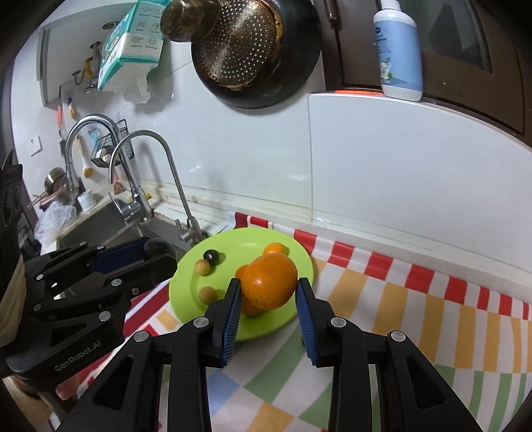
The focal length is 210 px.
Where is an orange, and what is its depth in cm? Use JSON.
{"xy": [268, 284], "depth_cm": 10.5}
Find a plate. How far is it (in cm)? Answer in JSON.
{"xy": [239, 246], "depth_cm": 35.9}
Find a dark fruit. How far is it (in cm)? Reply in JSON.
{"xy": [211, 255], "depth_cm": 32.2}
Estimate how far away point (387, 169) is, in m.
0.229
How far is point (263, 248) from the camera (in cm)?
34.5
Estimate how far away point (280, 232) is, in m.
0.357
